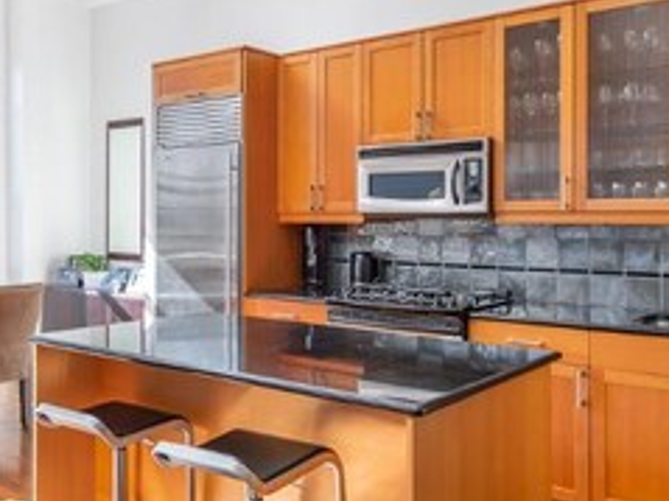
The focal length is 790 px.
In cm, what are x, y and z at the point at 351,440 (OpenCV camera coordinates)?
(3, 55, 234)

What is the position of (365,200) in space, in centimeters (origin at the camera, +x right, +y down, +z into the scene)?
(14, -28, 435)

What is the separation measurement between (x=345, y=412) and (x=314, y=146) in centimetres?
253

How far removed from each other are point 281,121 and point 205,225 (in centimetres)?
78

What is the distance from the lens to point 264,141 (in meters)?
4.70

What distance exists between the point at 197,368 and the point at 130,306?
403 cm

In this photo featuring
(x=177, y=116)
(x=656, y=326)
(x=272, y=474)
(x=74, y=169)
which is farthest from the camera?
(x=74, y=169)

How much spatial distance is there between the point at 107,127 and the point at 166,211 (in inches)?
98.9

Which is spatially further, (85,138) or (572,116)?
(85,138)

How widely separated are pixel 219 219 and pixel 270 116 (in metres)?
0.70

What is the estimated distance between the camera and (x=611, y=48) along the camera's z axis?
3.67m

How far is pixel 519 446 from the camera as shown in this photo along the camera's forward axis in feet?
7.85

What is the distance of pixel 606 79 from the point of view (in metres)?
3.69

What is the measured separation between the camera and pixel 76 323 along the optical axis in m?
6.36

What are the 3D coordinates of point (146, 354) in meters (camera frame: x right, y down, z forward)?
(-0.57, 0.31, 2.34)

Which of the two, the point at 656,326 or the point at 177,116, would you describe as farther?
the point at 177,116

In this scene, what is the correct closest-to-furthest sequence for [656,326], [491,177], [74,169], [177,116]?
[656,326], [491,177], [177,116], [74,169]

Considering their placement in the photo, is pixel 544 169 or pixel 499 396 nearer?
pixel 499 396

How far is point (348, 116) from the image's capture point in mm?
4489

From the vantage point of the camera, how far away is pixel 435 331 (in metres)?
3.79

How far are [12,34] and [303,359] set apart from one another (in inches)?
212

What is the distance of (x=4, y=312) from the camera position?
438cm

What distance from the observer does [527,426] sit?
2.44 metres
